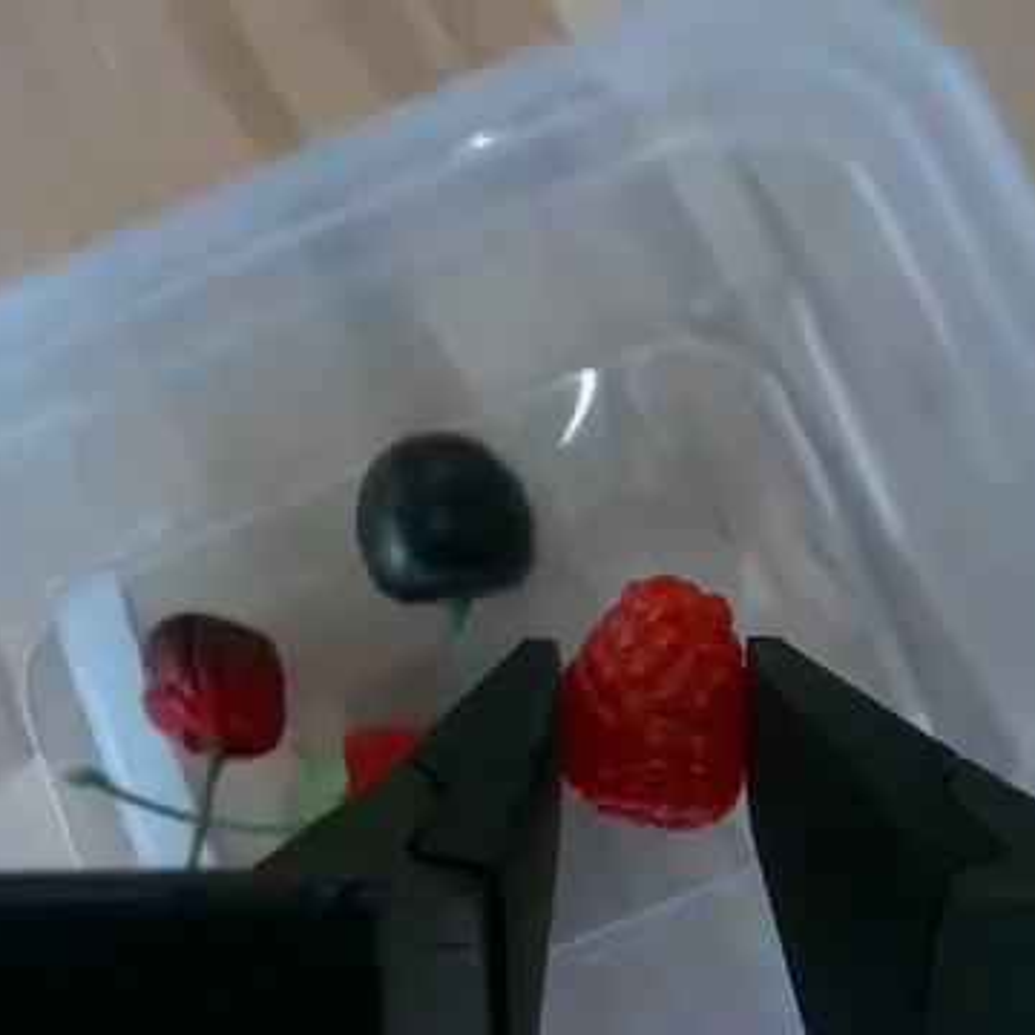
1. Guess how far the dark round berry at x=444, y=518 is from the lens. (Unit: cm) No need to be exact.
13
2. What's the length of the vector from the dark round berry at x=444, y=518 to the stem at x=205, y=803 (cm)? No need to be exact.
6
